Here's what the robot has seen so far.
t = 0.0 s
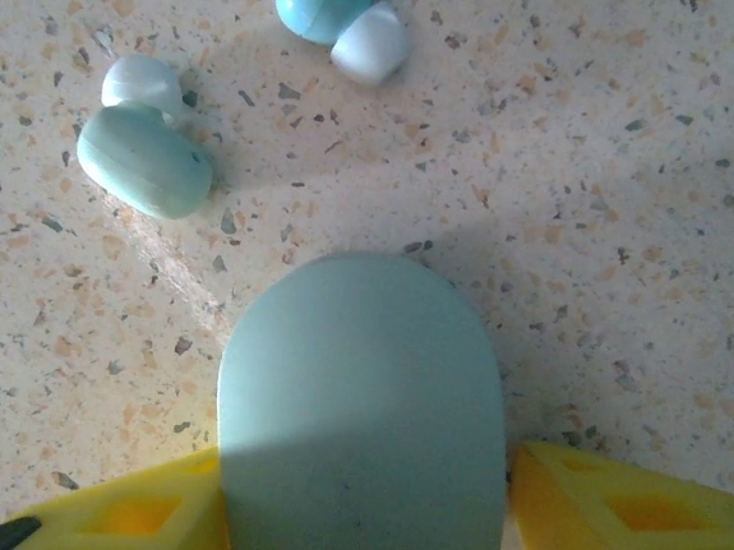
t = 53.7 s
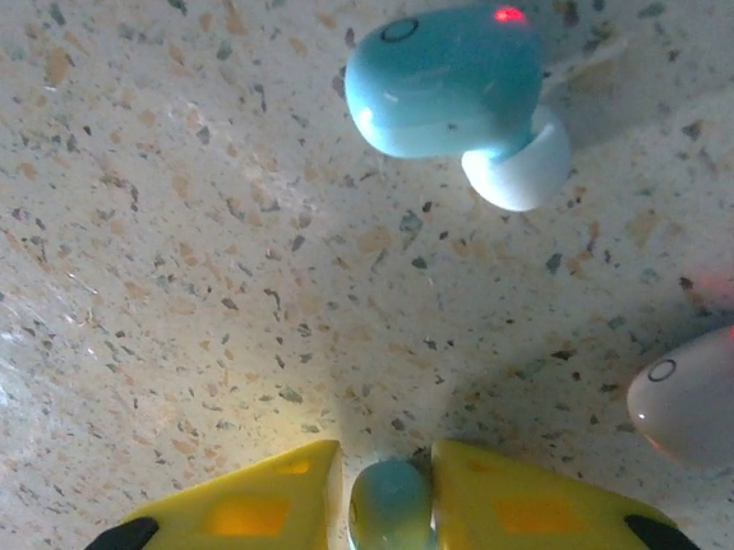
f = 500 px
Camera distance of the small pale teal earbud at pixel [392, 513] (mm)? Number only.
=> 82
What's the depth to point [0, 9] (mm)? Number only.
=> 73
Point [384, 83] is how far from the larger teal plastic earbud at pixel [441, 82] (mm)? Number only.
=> 6
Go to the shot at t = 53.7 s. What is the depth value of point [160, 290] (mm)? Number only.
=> 89
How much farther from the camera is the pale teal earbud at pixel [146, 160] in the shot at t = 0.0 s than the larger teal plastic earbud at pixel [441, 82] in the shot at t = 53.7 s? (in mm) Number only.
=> 29
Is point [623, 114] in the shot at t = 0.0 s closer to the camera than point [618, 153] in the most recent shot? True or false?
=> False.
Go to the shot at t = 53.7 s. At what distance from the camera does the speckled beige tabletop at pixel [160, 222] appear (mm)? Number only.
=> 83
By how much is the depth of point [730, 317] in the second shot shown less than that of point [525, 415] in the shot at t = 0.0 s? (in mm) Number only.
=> 23
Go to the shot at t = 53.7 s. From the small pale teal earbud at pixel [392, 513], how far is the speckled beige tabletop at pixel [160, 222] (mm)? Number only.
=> 61
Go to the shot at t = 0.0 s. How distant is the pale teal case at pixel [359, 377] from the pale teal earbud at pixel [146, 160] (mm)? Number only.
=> 48
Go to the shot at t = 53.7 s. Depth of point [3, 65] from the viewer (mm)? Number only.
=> 77
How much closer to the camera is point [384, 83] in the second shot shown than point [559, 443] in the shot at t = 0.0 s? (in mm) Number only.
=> 38
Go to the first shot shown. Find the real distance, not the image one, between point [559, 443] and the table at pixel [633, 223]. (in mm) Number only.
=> 41
